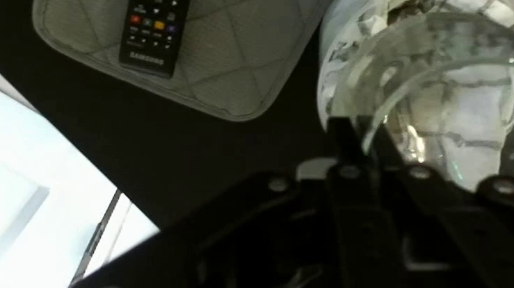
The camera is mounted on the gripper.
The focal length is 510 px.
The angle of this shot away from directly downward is 29°.
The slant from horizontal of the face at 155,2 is 0°.
